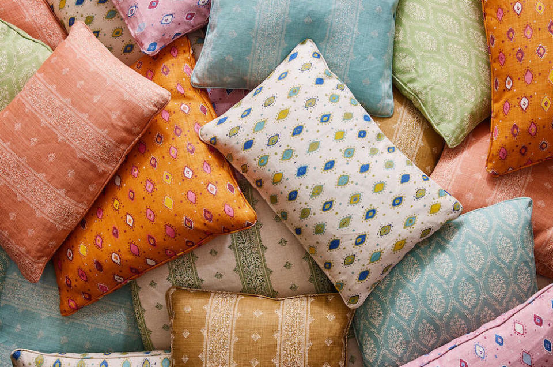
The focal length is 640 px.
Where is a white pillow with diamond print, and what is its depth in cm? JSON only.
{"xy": [331, 173], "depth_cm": 138.9}
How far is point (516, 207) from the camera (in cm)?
142.5
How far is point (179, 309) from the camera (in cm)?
145.1
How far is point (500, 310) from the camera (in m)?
1.405
